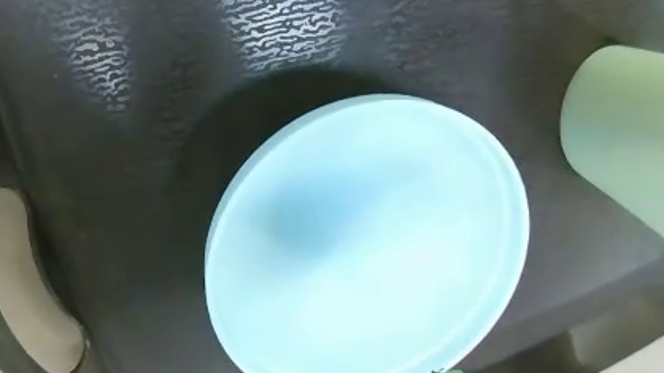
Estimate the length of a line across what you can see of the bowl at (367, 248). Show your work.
Physical span ≈ 11.2 cm
Edges: (218, 338), (513, 158)
Span in the image = sqrt((513 - 218)^2 + (338 - 158)^2) = 346 px
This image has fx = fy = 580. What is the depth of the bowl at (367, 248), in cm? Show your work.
Depth = focal length * physical span / span in the image = 580 * 11.2 / 346 = 18.8 cm
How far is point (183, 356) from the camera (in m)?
0.249
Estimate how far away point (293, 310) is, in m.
0.183
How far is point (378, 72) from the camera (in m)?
0.214
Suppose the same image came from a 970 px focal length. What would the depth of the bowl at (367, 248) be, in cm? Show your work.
Depth = focal length * physical span / span in the image = 970 * 11.2 / 346 = 31.4 cm
